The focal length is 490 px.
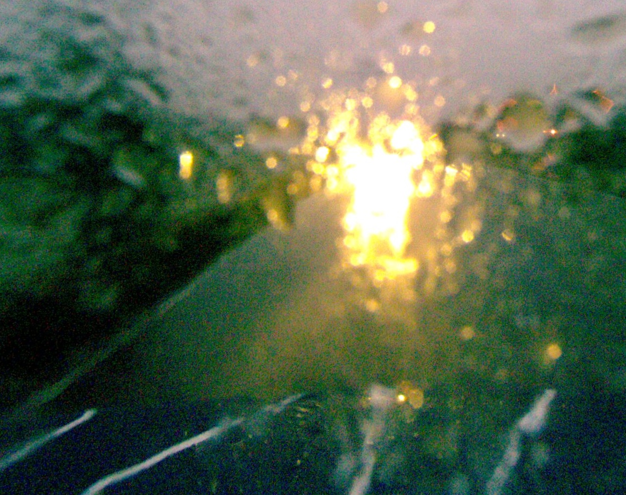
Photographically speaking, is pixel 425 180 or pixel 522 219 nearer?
pixel 425 180

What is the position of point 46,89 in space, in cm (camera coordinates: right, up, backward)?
(-491, 303, -967)

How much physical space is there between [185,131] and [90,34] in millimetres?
4684

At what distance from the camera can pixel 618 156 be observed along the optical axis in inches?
1243

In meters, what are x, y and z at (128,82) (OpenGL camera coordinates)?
(-4.89, 4.52, -13.61)

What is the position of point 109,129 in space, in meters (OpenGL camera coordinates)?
(-4.56, 2.77, -11.79)

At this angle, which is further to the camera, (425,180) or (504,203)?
(504,203)

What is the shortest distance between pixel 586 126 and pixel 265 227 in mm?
45500

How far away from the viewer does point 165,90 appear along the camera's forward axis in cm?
1462

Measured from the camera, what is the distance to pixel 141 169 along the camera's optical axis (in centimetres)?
1191

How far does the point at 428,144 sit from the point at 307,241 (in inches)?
2676

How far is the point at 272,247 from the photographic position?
324 inches

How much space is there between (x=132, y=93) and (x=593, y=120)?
4335 cm

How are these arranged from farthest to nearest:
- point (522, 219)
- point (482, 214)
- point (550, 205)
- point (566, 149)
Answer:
point (566, 149) → point (550, 205) → point (482, 214) → point (522, 219)

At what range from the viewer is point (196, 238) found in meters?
9.22

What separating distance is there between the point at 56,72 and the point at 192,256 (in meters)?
5.41

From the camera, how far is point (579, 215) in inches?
381

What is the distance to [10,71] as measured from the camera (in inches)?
357

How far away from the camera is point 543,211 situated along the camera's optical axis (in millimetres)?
10444

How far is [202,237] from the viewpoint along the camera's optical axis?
9112mm

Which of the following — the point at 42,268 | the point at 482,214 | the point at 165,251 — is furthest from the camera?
the point at 42,268

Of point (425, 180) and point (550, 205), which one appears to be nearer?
point (425, 180)

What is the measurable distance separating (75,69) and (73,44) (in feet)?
2.08
